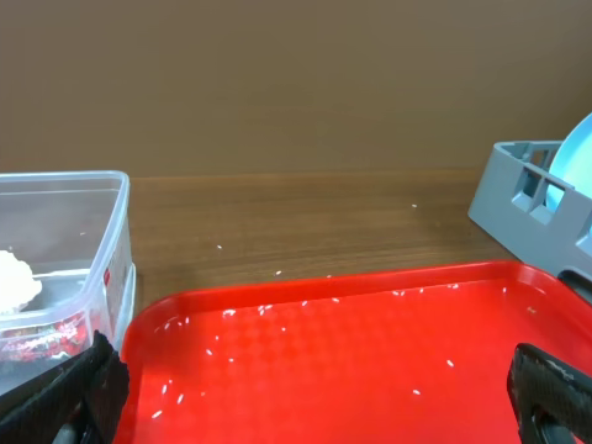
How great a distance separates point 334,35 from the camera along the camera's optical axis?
1.812 ft

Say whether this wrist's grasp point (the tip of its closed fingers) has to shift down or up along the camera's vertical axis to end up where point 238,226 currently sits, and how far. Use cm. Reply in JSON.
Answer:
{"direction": "up", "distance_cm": 2.9}

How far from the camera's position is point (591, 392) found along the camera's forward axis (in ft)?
0.214

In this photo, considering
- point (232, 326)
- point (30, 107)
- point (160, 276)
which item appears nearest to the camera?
point (232, 326)

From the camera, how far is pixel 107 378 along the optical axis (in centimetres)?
9.0

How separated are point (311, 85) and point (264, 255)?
281mm

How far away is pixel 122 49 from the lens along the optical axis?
1.675ft

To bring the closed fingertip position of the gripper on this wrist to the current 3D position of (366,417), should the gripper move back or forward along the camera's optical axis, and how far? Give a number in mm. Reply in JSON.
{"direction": "forward", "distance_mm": 174}

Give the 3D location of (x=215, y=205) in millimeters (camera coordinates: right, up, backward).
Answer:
(-105, 22, -532)

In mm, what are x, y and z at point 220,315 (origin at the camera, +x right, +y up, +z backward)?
(-65, -81, -351)

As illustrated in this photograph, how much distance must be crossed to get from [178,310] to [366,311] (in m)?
0.166

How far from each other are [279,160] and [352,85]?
158mm

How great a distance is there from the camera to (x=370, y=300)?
37.5cm

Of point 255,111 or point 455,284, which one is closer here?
point 455,284

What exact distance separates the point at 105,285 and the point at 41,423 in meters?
0.192

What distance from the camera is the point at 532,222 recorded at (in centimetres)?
43.2

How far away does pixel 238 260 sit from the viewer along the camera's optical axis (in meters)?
0.428

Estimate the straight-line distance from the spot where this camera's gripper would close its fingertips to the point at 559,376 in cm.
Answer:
5.1

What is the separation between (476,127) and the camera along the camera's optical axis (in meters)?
0.673

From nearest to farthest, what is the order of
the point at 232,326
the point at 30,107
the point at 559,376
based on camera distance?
the point at 559,376
the point at 232,326
the point at 30,107

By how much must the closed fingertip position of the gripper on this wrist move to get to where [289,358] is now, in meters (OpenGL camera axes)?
(-0.009, -0.072, -0.217)

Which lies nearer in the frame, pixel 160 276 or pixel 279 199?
pixel 160 276

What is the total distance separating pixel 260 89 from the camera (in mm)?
570

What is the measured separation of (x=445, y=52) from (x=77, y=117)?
1.748ft

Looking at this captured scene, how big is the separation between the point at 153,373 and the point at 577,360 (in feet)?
1.113

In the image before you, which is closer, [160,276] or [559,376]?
[559,376]

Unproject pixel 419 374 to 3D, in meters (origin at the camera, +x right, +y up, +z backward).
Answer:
(0.095, -0.117, -0.302)
